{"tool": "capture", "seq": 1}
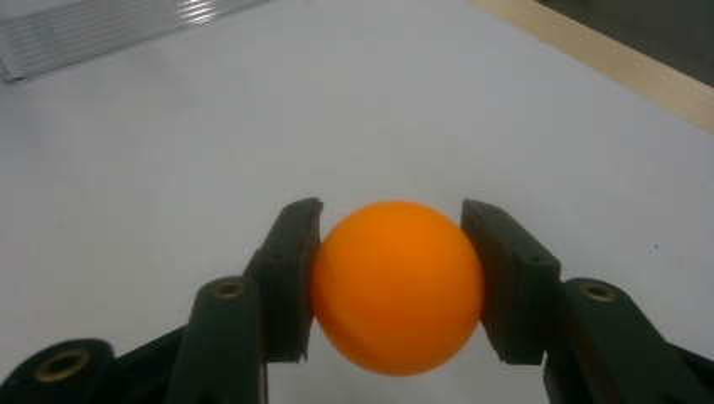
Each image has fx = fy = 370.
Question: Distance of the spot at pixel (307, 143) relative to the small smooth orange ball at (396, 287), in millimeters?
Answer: Roughly 174 millimeters in a straight line.

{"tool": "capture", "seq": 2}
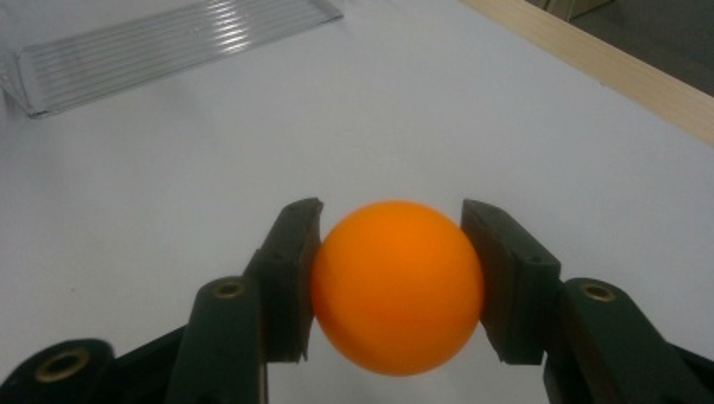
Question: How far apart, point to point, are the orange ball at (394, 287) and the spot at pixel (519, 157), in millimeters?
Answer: That's roughly 190 millimeters.

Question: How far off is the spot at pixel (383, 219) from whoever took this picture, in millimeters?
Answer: Maybe 82 millimeters.

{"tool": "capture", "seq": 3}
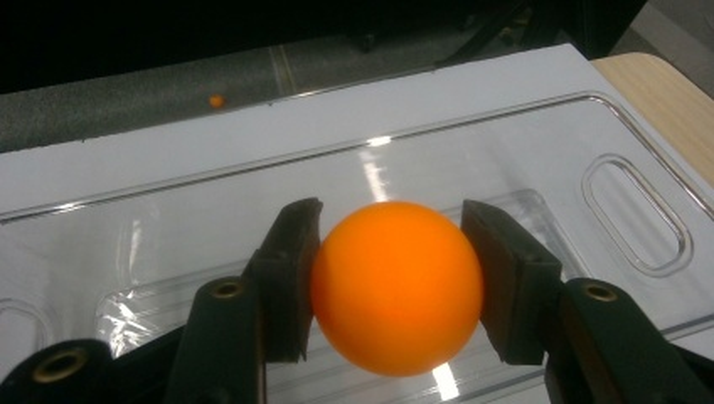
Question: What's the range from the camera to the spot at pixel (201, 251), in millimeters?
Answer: Looks like 197 millimeters.

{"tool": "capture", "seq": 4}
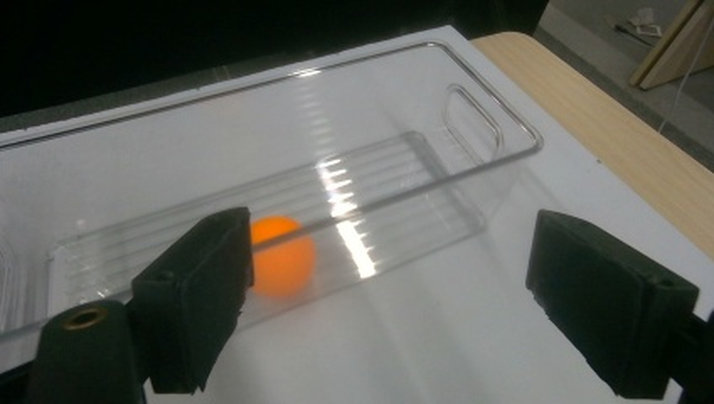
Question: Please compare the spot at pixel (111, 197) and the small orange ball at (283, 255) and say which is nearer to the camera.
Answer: Pretty sure it's the small orange ball at (283, 255).

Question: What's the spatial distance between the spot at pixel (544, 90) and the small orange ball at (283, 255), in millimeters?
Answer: My estimate is 305 millimeters.

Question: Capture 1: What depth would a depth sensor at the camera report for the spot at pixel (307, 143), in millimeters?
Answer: It's about 233 millimeters away.

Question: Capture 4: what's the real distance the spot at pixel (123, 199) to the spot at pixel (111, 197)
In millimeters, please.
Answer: ~6 millimeters

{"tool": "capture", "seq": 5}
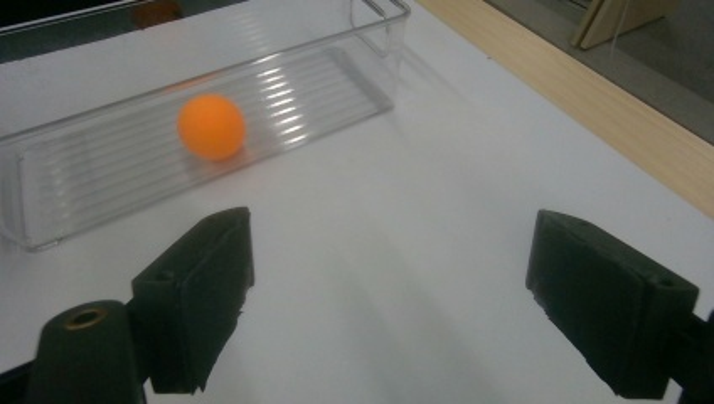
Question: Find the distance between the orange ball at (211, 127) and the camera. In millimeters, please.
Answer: Approximately 222 millimeters.

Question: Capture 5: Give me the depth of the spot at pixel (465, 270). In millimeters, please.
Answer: I'd estimate 204 millimeters.

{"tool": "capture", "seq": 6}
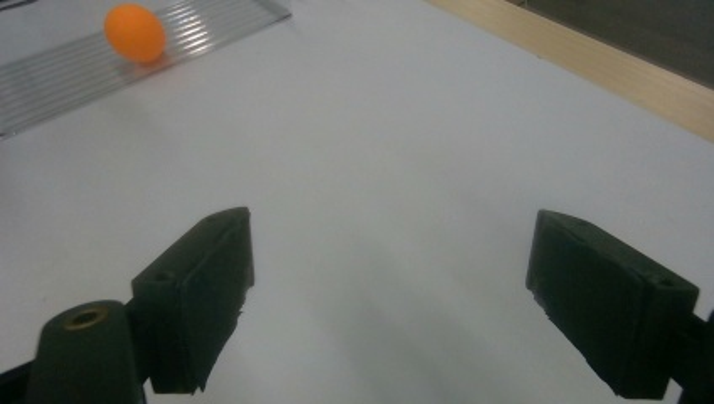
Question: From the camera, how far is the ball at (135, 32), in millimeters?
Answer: The camera is 272 millimeters from the ball at (135, 32).

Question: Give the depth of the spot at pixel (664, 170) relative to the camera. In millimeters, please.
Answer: That's 224 millimeters.

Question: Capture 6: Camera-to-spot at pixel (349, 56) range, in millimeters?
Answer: Depth: 299 millimeters.

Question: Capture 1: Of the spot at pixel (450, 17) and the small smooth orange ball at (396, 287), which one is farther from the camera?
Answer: The spot at pixel (450, 17) is further away.

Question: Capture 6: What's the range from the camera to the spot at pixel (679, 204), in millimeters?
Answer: About 210 millimeters.

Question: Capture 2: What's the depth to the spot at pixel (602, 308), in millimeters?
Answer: Somewhere near 62 millimeters.

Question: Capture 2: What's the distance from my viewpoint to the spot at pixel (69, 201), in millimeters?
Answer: About 206 millimeters from the camera.

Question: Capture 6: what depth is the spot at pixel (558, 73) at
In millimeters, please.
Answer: Maybe 282 millimeters.

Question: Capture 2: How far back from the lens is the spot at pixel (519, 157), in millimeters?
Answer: Estimated at 231 millimeters.

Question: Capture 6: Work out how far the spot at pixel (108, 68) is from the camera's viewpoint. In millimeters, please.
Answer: 293 millimeters, roughly.

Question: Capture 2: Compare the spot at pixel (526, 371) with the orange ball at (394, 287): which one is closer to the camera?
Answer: The orange ball at (394, 287) is the nearer one.

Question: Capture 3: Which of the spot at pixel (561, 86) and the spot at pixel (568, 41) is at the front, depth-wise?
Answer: Looks like the spot at pixel (561, 86).

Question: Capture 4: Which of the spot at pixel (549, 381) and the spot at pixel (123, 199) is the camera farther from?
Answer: The spot at pixel (123, 199) is more distant.

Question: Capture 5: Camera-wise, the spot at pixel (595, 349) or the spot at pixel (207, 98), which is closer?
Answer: The spot at pixel (595, 349) sits closer.

